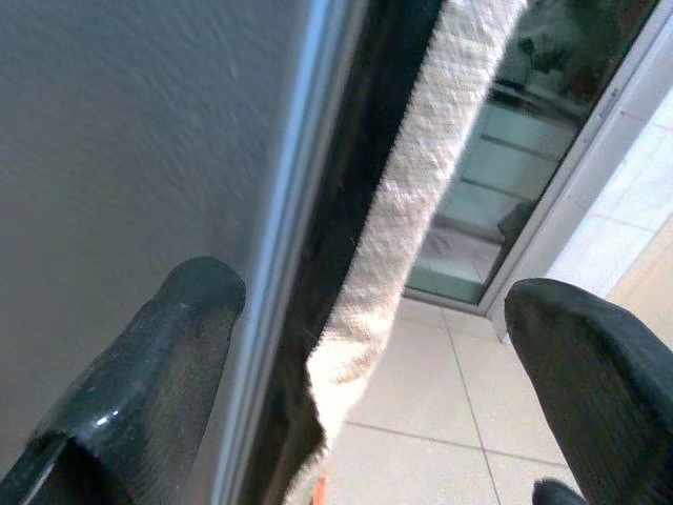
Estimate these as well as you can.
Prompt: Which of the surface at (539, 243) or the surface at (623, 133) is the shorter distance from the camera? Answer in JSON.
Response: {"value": "surface at (623, 133)"}

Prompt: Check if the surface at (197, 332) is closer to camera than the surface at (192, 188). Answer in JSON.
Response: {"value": true}

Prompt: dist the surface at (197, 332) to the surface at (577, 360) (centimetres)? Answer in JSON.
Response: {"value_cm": 6.4}

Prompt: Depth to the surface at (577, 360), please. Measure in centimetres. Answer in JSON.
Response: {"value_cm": 7.2}

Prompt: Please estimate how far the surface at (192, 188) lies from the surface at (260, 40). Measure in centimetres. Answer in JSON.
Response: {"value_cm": 3.7}

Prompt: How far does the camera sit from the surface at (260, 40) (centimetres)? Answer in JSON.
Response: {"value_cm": 8.4}

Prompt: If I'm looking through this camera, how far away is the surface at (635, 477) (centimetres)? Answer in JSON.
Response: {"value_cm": 6.0}

